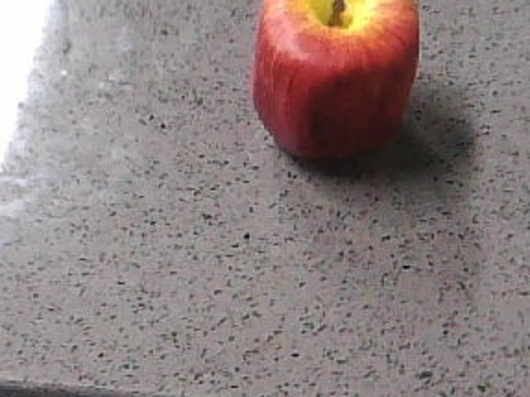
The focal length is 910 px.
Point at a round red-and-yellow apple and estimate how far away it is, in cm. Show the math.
Pixel: (338, 21)
Edges: (257, 49), (417, 68)
Size in the image = √((417 − 257)² + (68 − 49)²) = 161 px
Real size ≈ 6.0 cm
Depth = focal length × real size / size in the image = 910 × 6.0 / 161 = 33.9 cm
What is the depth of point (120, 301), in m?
0.347
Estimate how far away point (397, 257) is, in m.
0.357
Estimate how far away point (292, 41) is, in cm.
33.2
